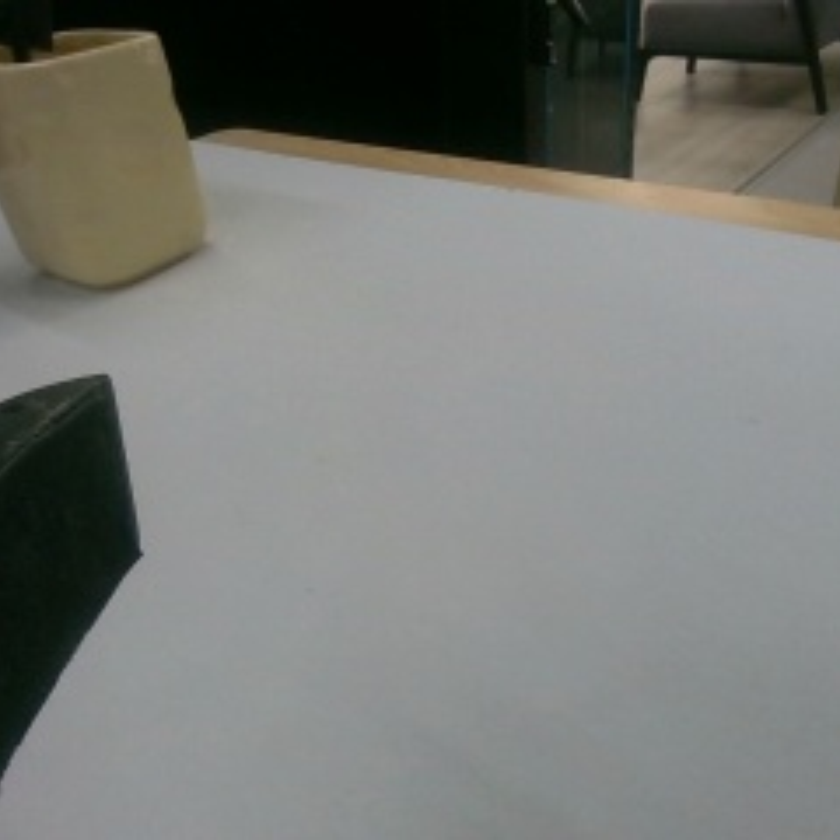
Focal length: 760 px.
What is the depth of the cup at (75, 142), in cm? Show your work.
Real size: about 10.7 cm
Endpoints: (50, 53), (116, 282)
Size in the image = sqrt((116 - 50)^2 + (282 - 53)^2) = 238 px
Depth = focal length * real size / size in the image = 760 * 10.7 / 238 = 34.2 cm
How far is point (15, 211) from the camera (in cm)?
38.9
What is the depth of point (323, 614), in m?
0.208
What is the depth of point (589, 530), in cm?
22.5
